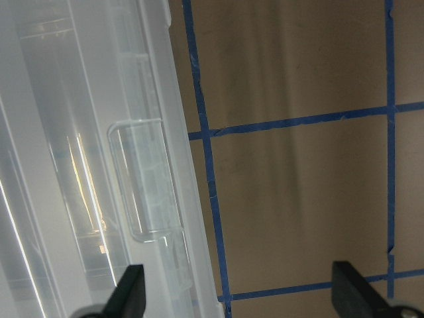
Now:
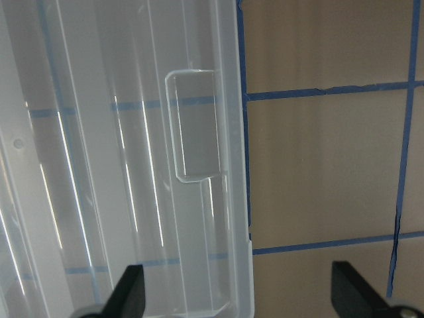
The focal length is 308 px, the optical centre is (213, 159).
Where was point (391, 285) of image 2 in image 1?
out of view
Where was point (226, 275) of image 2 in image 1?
hidden
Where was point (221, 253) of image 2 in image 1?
hidden
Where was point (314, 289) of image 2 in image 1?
out of view
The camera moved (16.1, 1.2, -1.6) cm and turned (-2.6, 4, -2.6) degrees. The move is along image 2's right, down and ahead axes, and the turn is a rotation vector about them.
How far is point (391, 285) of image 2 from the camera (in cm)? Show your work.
Same point in image 1: out of view, so can't triangulate
Depth ~ 52.5 cm
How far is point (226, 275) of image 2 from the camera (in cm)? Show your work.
Same point in image 1: hidden, so can't triangulate
Depth ~ 49.4 cm
